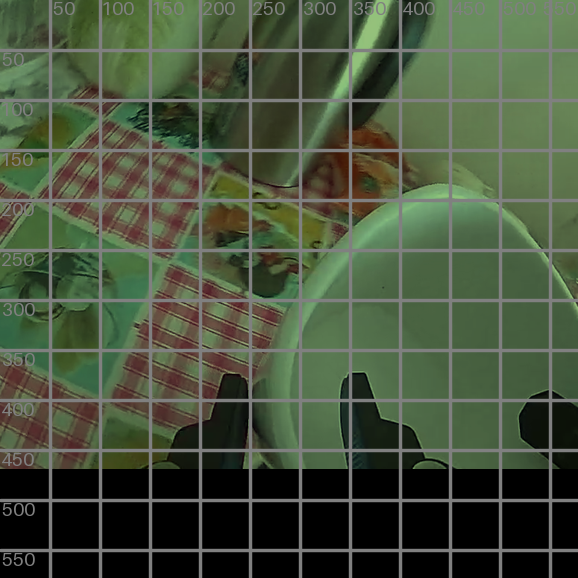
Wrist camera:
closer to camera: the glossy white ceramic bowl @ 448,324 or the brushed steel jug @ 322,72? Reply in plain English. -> Checking the glossy white ceramic bowl @ 448,324 against the brushed steel jug @ 322,72, the one with less depth is the glossy white ceramic bowl.
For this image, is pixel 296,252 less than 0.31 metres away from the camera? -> No.
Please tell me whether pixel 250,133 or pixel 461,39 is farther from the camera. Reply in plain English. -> In terms of distance to the camera, between pixel 250,133 and pixel 461,39 the larger belongs to pixel 461,39.
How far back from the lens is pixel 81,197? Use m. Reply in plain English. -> Relative to the camera, pixel 81,197 sits at a depth of 0.340 metres.
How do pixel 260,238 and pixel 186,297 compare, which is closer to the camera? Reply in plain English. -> In the comparison between pixel 260,238 and pixel 186,297, the closer to the camera is pixel 186,297.
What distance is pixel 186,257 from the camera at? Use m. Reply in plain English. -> The camera sees pixel 186,257 at a depth of 0.349 metres.
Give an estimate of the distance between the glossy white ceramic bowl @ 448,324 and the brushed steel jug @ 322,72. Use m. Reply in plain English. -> The 3D distance between the glossy white ceramic bowl @ 448,324 and the brushed steel jug @ 322,72 comes to 0.270 metres.
